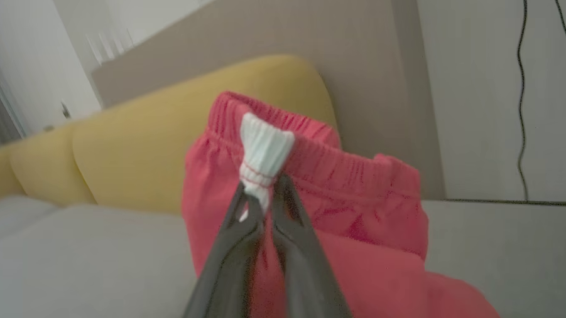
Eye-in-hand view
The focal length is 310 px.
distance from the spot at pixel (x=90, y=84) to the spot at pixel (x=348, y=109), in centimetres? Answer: around 144.7 centimetres
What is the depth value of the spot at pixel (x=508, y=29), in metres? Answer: around 0.798 metres
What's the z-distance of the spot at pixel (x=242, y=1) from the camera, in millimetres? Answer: around 890 millimetres
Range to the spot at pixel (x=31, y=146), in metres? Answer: around 1.637 metres
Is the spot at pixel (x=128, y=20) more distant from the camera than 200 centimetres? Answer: nope
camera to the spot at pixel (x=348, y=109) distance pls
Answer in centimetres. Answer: around 85.2 centimetres
